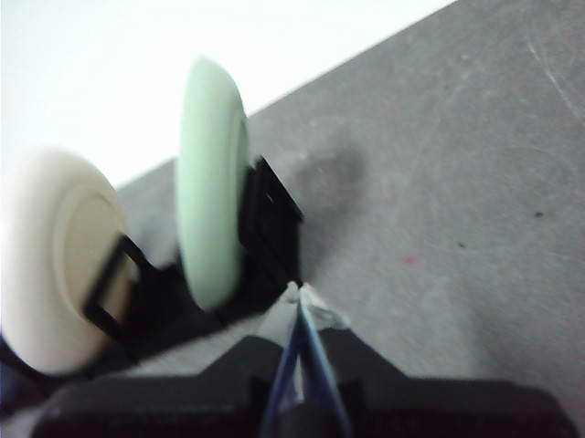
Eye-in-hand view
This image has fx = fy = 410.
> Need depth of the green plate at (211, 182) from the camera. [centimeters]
approx. 25.8 centimeters
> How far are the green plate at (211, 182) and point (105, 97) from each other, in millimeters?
approx. 641 millimeters
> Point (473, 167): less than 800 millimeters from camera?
yes
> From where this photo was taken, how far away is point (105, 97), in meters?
approx. 0.780 meters
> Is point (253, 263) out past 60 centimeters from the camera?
no
